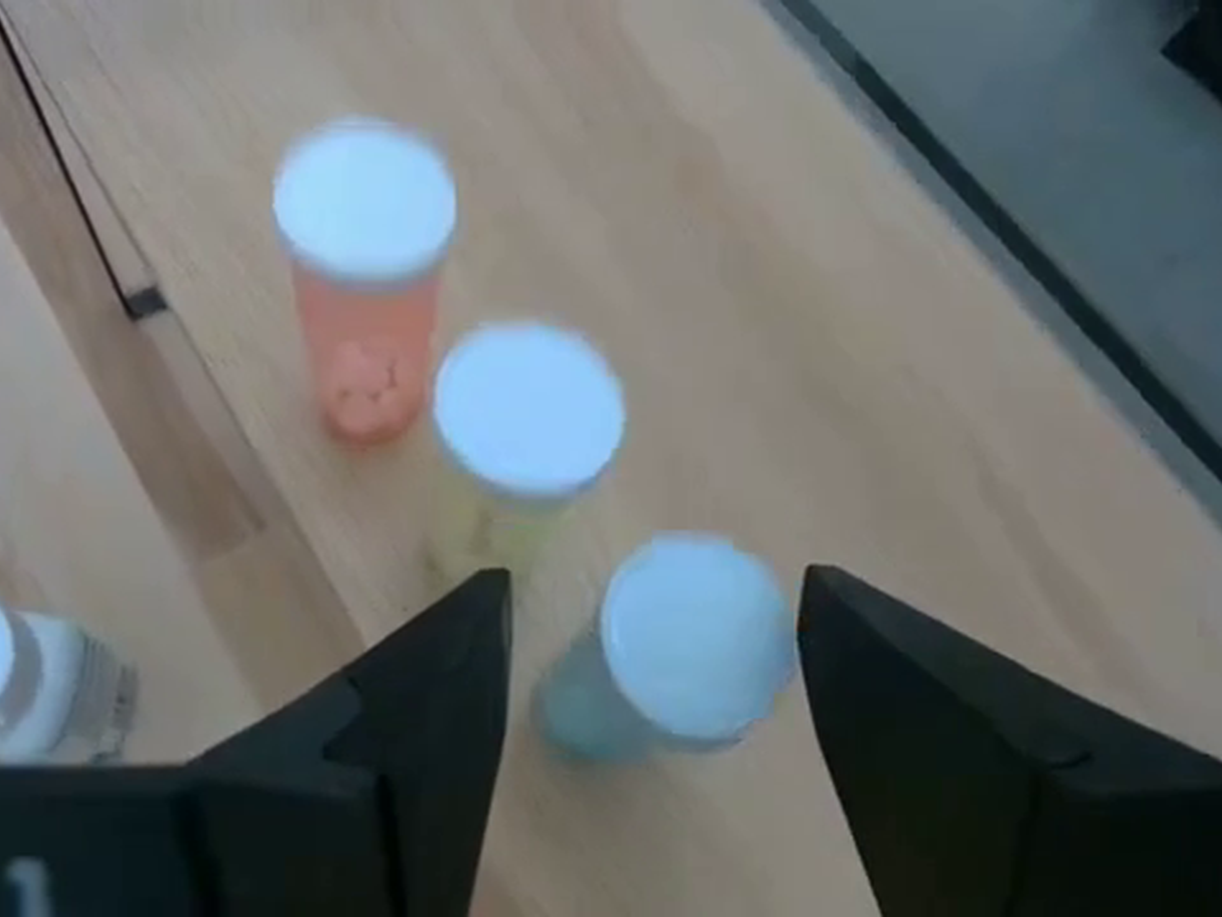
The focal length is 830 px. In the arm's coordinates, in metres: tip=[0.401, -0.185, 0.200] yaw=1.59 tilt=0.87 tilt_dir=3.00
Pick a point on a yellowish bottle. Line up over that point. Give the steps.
Yellowish bottle: at (518, 439)
Where the gripper would land: (671, 610)
Error right in the image: about -0.022 m
Error up in the image: about 0.021 m
Image right, in the arm's axes = (cos(yaw), sin(yaw)) = (cos(1.59), sin(1.59)) = (-0.019, 1.000)
Image up, in the arm's axes = (-sin(yaw), cos(yaw)) = (-1.000, -0.019)
Move = error right * image right + error up * image up = -0.022 * (-0.019, 1.000) + 0.021 * (-1.000, -0.019) = (-0.021, -0.022) m
Target = tip + move = (0.401, -0.185) + (-0.021, -0.022) = (0.380, -0.207) m
Distance to move = sqrt((-0.021)^2 + (-0.022)^2) = 0.030 m
Lined up before the move (within 0.02 m)? 0.030 >= 0.02, so no
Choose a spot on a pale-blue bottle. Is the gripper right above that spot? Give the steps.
Pale-blue bottle: at (686, 645)
Where the gripper would land: (671, 610)
Error right in the image: about -0.001 m
Error up in the image: about -0.007 m
Image right, in the arm's axes = (cos(yaw), sin(yaw)) = (cos(1.59), sin(1.59)) = (-0.019, 1.000)
Image up, in the arm's axes = (-sin(yaw), cos(yaw)) = (-1.000, -0.019)
Move = error right * image right + error up * image up = -0.001 * (-0.019, 1.000) + (-0.007) * (-1.000, -0.019) = (0.007, -0.001) m
Target = tip + move = (0.401, -0.185) + (0.007, -0.001) = (0.408, -0.186) m
Distance to move = sqrt(0.007^2 + (-0.001)^2) = 0.007 m
Lined up (within 0.02 m)? 0.007 < 0.02, so yes
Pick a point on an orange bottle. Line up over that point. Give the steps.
Orange bottle: at (362, 289)
Where the gripper would land: (671, 610)
Error right in the image: about -0.046 m
Error up in the image: about 0.046 m
Image right, in the arm's axes = (cos(yaw), sin(yaw)) = (cos(1.59), sin(1.59)) = (-0.019, 1.000)
Image up, in the arm's axes = (-sin(yaw), cos(yaw)) = (-1.000, -0.019)
Move = error right * image right + error up * image up = -0.046 * (-0.019, 1.000) + 0.046 * (-1.000, -0.019) = (-0.045, -0.047) m
Target = tip + move = (0.401, -0.185) + (-0.045, -0.047) = (0.356, -0.232) m
Distance to move = sqrt((-0.045)^2 + (-0.047)^2) = 0.065 m
Lined up before the move (within 0.02 m)? 0.065 >= 0.02, so no
